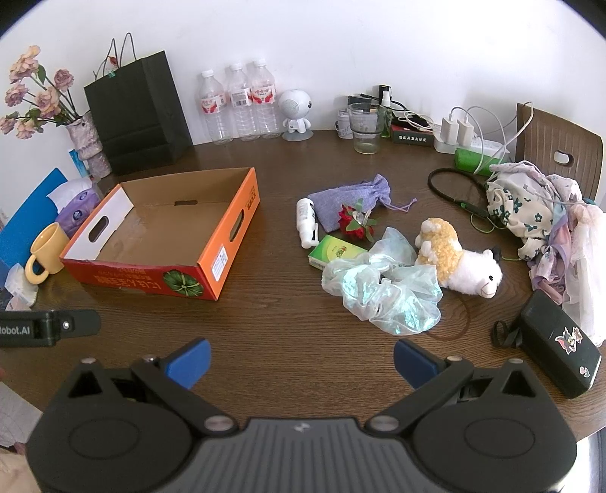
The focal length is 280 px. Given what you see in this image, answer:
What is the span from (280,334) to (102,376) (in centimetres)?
26.7

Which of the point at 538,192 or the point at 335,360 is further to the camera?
the point at 538,192

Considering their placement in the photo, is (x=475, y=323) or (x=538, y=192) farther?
(x=538, y=192)

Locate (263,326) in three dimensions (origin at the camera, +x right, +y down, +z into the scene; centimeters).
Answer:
(-4.8, 6.3, 33.6)

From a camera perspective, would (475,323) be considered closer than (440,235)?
Yes

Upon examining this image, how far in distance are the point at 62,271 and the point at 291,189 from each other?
0.539m

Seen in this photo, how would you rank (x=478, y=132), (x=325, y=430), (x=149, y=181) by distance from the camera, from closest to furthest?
(x=325, y=430), (x=149, y=181), (x=478, y=132)

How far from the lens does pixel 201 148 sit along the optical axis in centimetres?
73.5

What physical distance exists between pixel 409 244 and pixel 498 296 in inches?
5.92

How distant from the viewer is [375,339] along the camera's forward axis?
310 millimetres

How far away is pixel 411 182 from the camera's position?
510 millimetres

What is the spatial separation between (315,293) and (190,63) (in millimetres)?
715

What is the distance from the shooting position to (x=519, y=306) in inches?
12.09

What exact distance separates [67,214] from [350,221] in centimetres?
65.0

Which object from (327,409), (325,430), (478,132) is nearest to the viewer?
(325,430)

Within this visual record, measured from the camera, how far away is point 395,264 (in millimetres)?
332

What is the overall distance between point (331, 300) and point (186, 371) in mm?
263

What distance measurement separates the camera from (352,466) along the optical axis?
0.043 meters

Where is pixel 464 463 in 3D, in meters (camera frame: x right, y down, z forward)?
(0.031, 0.036, 0.038)

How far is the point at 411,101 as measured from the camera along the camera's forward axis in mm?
623

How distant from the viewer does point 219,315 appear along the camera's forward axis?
0.352 m

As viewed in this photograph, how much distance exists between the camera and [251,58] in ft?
1.863

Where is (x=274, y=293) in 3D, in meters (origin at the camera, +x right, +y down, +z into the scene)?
(-0.038, 0.025, 0.366)
